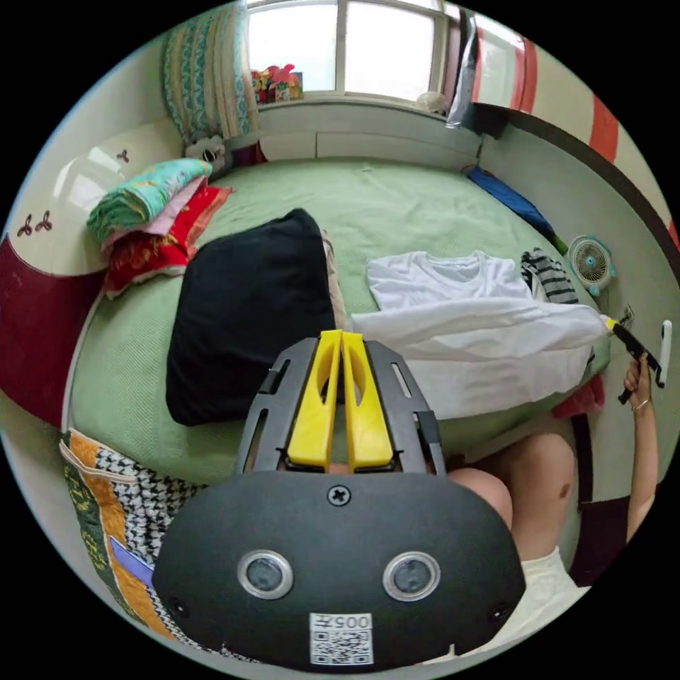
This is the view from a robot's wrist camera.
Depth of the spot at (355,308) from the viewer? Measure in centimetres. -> I'd estimate 34.2 cm.
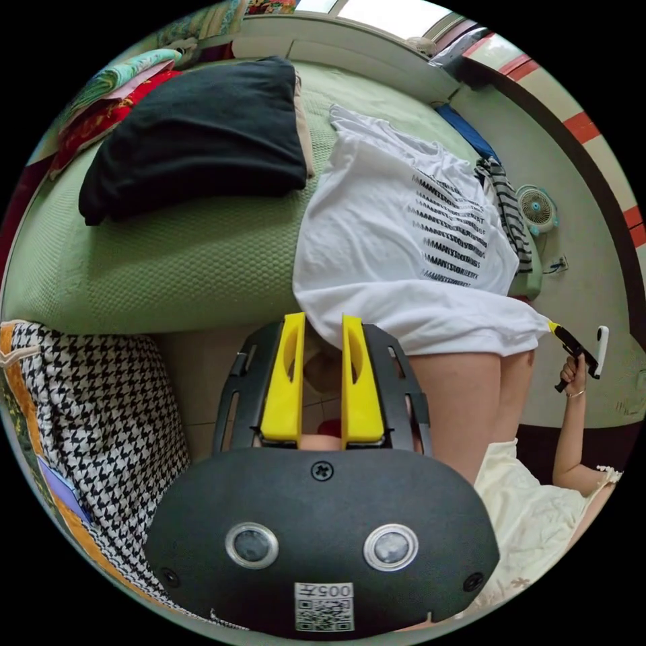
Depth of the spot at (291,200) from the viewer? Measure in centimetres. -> I'd estimate 18.7 cm.
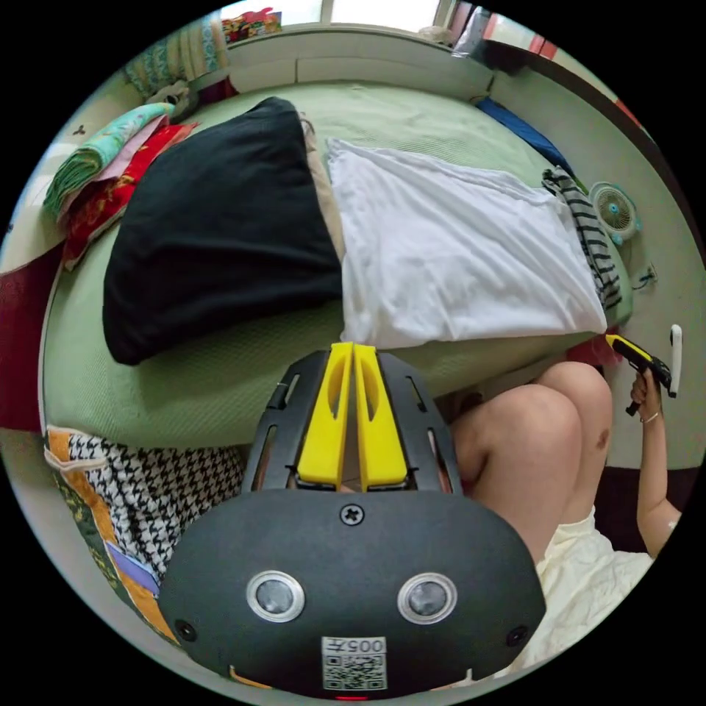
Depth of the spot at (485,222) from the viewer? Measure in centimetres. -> I'd estimate 23.7 cm.
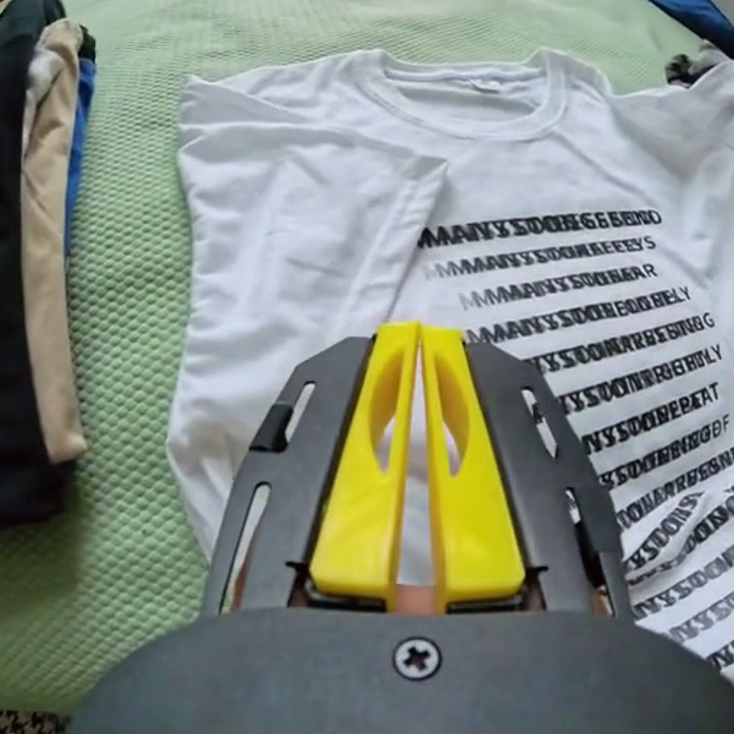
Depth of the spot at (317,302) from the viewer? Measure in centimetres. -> I'd estimate 19.8 cm.
